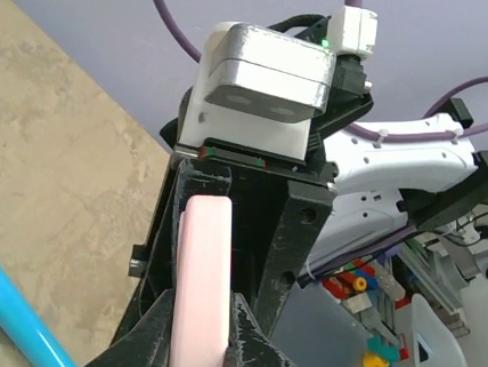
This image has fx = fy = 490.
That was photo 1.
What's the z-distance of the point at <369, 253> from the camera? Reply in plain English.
89.0 centimetres from the camera.

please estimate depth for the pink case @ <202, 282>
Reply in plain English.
Close to 10.9 centimetres.

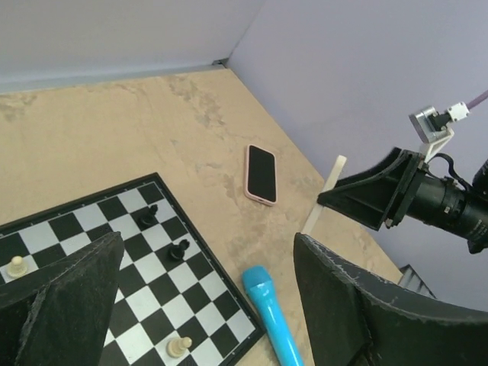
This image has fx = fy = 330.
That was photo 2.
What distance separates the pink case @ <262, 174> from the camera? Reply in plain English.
Somewhere near 72.2 centimetres.

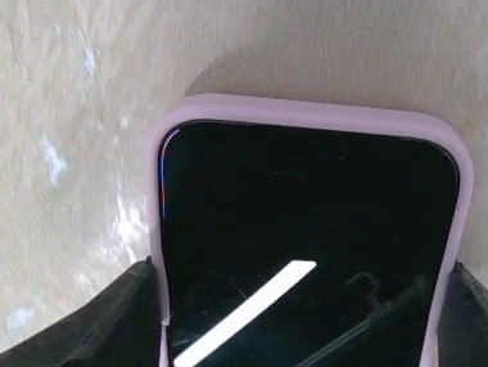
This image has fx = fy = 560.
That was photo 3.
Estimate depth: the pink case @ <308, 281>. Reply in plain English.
I'd estimate 13.9 centimetres.

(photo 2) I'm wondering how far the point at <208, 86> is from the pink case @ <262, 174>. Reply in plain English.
27.5 centimetres

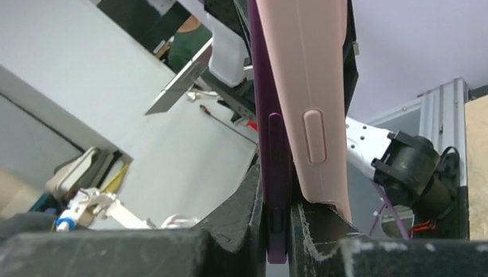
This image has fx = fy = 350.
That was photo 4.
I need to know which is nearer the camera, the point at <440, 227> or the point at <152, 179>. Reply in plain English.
The point at <440, 227>.

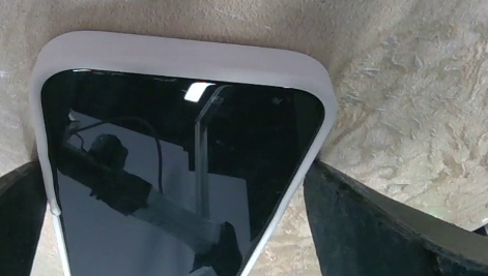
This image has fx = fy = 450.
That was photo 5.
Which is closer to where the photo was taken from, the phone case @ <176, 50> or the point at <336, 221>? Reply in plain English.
The phone case @ <176, 50> is nearer.

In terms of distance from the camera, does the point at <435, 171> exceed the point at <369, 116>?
yes

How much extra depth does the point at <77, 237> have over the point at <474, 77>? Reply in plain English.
By about 3.0 centimetres.

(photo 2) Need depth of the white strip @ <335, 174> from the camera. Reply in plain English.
Roughly 43.4 centimetres.

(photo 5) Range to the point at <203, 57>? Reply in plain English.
It's about 10.1 centimetres away.

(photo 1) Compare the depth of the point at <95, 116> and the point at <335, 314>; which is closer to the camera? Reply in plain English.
The point at <95, 116>, I think.

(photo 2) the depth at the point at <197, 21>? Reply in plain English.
Close to 73.1 centimetres.

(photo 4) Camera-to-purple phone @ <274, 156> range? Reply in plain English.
Maybe 8.8 centimetres.

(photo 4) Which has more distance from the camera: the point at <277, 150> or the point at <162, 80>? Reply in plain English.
That would be the point at <162, 80>.

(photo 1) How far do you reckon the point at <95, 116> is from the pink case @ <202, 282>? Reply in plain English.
68.6 centimetres

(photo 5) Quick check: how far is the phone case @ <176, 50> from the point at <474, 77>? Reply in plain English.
Close to 7.9 centimetres.

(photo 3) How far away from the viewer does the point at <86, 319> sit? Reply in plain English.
Somewhere near 10.7 centimetres.

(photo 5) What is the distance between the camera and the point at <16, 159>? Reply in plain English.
It's about 13.6 centimetres away.

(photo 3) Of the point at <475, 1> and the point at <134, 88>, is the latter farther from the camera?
yes

